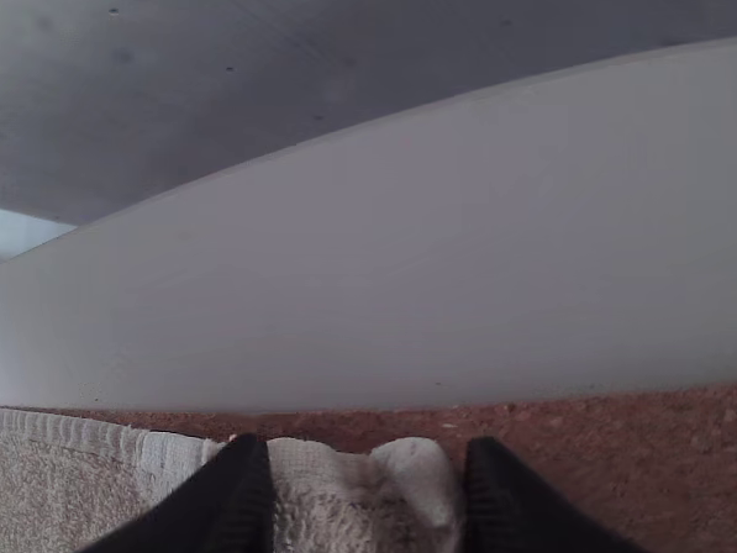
Out of the spot at [530, 242] and the spot at [187, 299], the one further from the camera is the spot at [187, 299].
The Euclidean distance from the spot at [577, 327] to the spot at [384, 162] measures six centimetres.
The range from the camera to the spot at [261, 183] is seventeen centimetres.
The distance between the lens and the spot at [384, 162] is fifteen centimetres.
Weighing the spot at [16, 528] against the spot at [506, 548] for camera distance, the nearer is the spot at [506, 548].
distance from the spot at [187, 299] to the spot at [261, 183] is roughly four centimetres
Looking through the camera, the spot at [577, 327] is about twelve centimetres away.
The actual distance between the spot at [16, 528] and the spot at [506, 548] is close to twenty centimetres.
